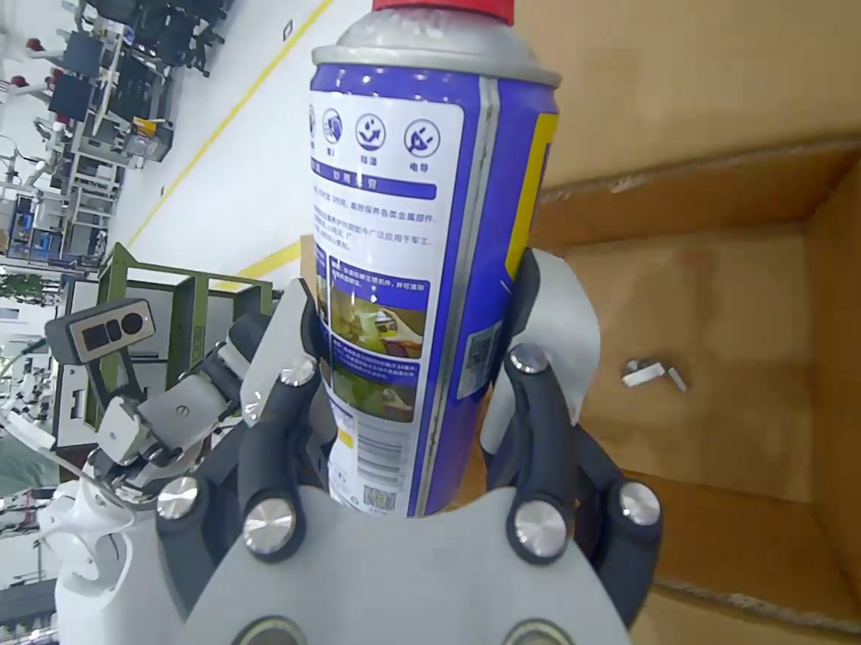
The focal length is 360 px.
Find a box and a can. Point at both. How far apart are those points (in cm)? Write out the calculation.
Box: pixel (701, 53), depth: about 16.3 cm
Can: pixel (417, 202), depth: about 7.8 cm
Gap across the image: about 17.1 cm
Depth gap = 16.3 - 7.8 = 8.5 cm
Total distance = sqrt(gap across the image^2 + depth gap^2) = sqrt(17.1^2 + 8.5^2) = 19.1 cm
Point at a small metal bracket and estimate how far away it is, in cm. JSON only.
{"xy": [652, 373], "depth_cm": 30.4}
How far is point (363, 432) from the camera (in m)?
0.115
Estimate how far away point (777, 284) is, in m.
0.265
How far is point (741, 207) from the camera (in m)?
0.232
